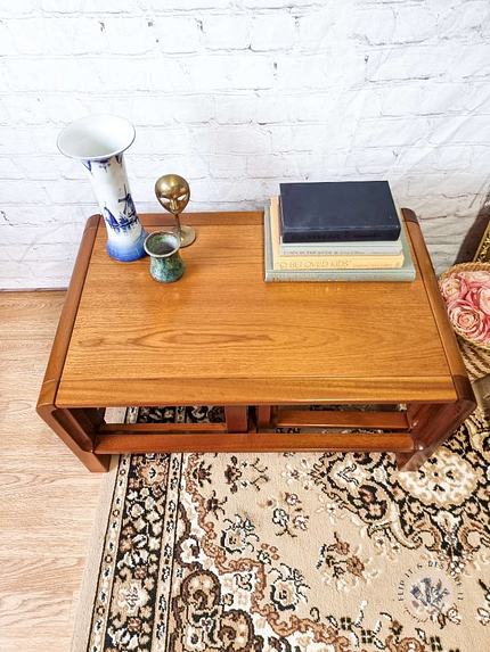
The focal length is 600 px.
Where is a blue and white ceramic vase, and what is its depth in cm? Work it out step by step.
Pixel: (108, 178)
Endpoints: (89, 116), (133, 260)
Size in pixels = sqrt((133 - 89)^2 + (260 - 116)^2) = 151 px
Physical size: about 29.2 cm
Distance from the camera = focal length * physical size / size in pixels = 600 * 29.2 / 151 = 116.0 cm
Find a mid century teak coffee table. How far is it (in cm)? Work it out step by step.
Pixel: (250, 353)
Endpoints: (55, 339), (465, 370)
Size in pixels = sqrt((465 - 55)^2 + (370 - 339)^2) = 411 px
Physical size: about 80.9 cm
Distance from the camera = focal length * physical size / size in pixels = 600 * 80.9 / 411 = 118.1 cm
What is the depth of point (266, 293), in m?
1.239
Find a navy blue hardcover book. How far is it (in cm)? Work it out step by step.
Pixel: (337, 212)
Endpoints: (280, 211), (395, 212)
Size in pixels = sqrt((395 - 280)^2 + (212 - 211)^2) = 115 px
Physical size: about 22.9 cm
Distance from the camera = focal length * physical size / size in pixels = 600 * 22.9 / 115 = 119.5 cm
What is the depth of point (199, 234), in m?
1.336
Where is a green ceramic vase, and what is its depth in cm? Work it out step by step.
Pixel: (164, 256)
Endpoints: (158, 231), (171, 282)
Size in pixels = sqrt((171 - 158)^2 + (282 - 231)^2) = 53 px
Physical size: about 10.7 cm
Distance from the camera = focal length * physical size / size in pixels = 600 * 10.7 / 53 = 121.1 cm
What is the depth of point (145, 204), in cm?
150.9
